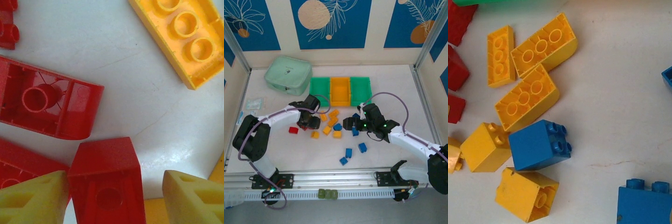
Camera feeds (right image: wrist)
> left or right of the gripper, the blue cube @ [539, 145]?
left
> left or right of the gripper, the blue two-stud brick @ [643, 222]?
right
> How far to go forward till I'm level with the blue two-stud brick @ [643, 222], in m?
0.029
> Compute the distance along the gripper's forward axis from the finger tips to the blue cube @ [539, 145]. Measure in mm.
88
